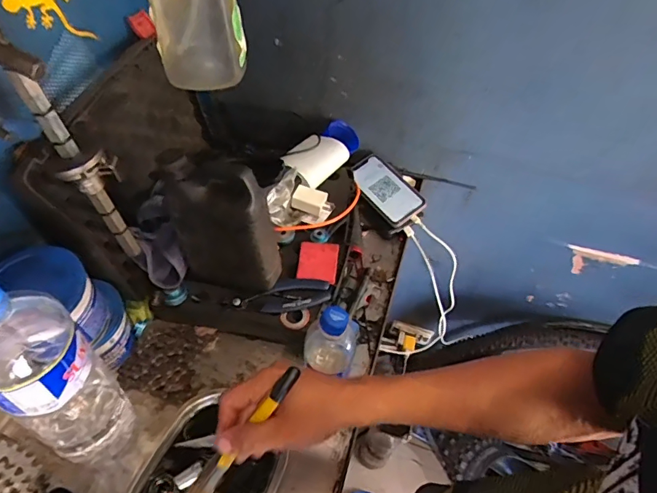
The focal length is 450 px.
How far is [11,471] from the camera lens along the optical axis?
0.450 m

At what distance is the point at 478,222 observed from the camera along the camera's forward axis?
3.078ft

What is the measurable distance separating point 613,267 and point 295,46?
0.743 metres

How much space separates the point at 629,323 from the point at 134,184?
60.5cm

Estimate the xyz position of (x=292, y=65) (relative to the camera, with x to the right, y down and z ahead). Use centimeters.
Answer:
(-6.3, -31.9, 80.1)

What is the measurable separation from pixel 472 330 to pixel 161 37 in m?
1.069

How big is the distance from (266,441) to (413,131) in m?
0.611

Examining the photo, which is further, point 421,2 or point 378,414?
point 421,2

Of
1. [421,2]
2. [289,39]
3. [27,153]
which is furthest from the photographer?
[289,39]

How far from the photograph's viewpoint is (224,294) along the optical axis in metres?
0.665

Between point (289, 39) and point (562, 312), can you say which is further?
point (562, 312)

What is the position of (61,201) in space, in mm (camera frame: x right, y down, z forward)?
(-307, -52, 521)

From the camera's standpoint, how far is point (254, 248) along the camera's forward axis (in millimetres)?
581

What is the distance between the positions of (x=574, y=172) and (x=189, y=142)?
66.4 cm

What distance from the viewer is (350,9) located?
0.785 metres

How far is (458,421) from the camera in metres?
0.432

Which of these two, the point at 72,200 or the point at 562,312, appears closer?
the point at 72,200

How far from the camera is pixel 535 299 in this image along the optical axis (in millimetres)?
1053

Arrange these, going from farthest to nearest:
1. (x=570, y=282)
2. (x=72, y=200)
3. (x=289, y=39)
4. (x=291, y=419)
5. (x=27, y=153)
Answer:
(x=570, y=282), (x=289, y=39), (x=72, y=200), (x=27, y=153), (x=291, y=419)

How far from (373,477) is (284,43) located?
115.6 cm

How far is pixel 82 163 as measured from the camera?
1.607 feet

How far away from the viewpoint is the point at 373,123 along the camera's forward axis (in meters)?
0.847

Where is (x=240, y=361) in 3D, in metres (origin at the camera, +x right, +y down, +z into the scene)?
(-0.125, 0.164, 0.645)
